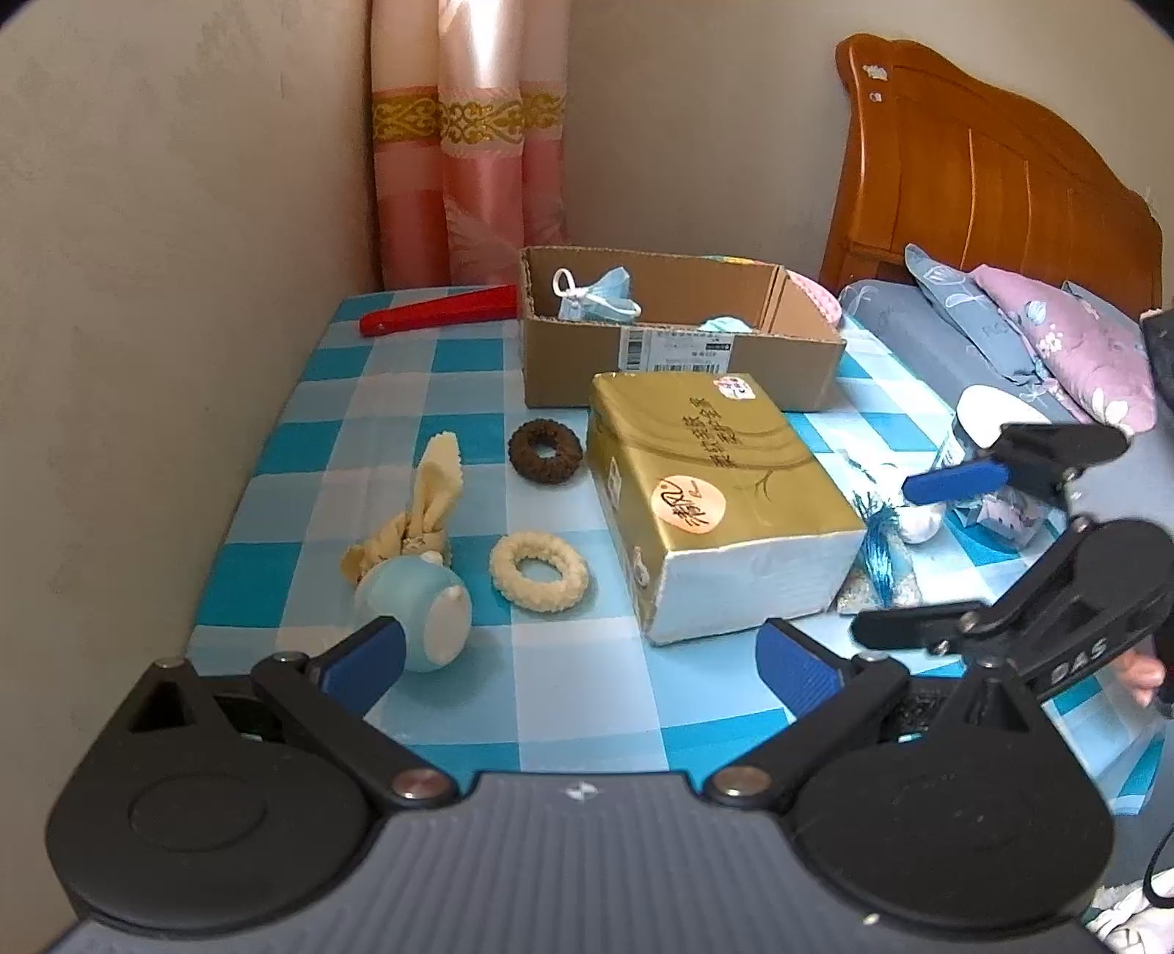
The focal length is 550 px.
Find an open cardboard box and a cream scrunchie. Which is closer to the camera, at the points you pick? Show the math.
Open cardboard box: at (679, 353), depth ≈ 34.0 cm
Cream scrunchie: at (540, 571), depth ≈ 26.1 cm
Compare the depths: 26.1 < 34.0
Answer: cream scrunchie
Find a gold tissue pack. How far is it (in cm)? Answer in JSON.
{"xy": [716, 500], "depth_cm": 21.3}
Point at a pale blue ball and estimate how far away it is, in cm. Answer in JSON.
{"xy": [415, 599], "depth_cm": 19.2}
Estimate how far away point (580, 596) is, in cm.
24.4
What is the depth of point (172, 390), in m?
0.209
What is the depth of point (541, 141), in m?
0.571
